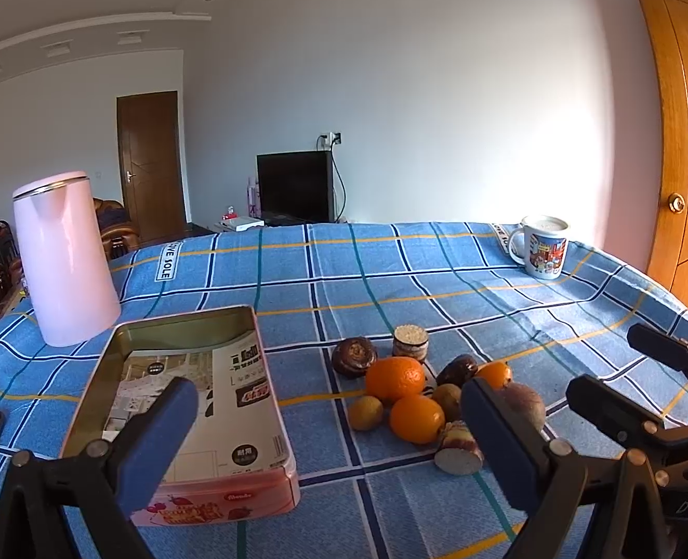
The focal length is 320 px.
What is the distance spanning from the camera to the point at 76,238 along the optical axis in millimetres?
285

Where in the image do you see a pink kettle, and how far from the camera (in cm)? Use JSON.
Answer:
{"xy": [63, 259], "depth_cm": 27.2}

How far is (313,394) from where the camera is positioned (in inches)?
9.88

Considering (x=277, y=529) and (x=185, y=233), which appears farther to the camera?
(x=185, y=233)

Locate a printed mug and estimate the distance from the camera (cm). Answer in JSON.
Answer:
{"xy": [544, 247], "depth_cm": 46.5}

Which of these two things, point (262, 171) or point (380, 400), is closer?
point (380, 400)

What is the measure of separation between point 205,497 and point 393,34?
5.925 feet

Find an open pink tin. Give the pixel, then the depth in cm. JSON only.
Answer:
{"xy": [220, 432], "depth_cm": 20.5}

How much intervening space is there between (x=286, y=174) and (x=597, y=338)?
1.91 m

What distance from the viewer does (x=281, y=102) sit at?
6.644 ft

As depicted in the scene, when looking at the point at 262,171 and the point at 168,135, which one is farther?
the point at 168,135

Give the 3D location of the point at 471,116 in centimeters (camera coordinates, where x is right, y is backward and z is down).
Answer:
(55.1, -115.9, -69.9)

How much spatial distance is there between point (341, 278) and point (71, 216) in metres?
0.39

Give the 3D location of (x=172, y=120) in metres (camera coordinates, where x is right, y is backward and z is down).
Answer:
(-2.325, -3.517, -2.218)

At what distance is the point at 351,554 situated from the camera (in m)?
0.12

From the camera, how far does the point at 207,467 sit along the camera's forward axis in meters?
0.17

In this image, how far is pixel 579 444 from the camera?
173 mm

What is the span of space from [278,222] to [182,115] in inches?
117.35

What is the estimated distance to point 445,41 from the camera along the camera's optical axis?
109.3 centimetres

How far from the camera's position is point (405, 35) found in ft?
3.98
